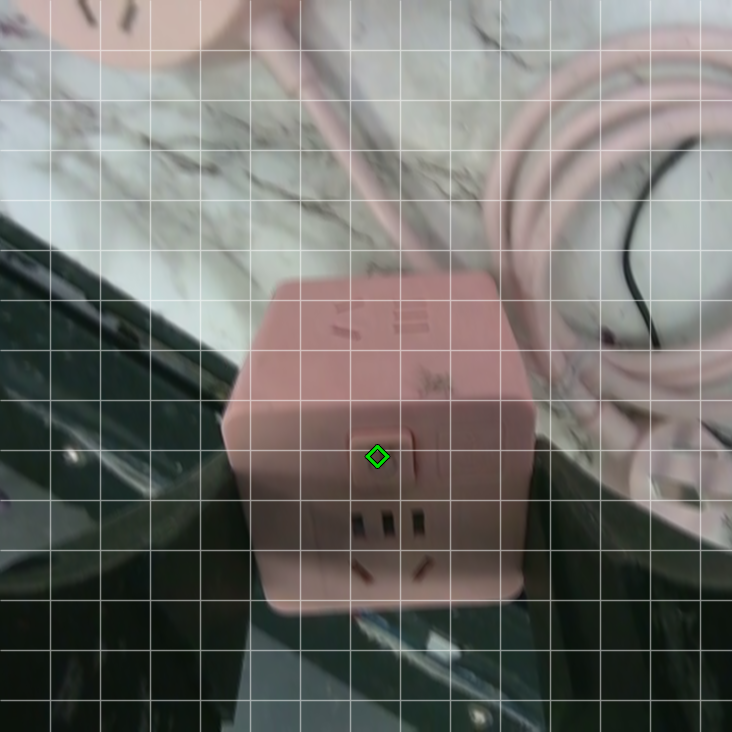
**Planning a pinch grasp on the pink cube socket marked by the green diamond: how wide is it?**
~5.8 cm.

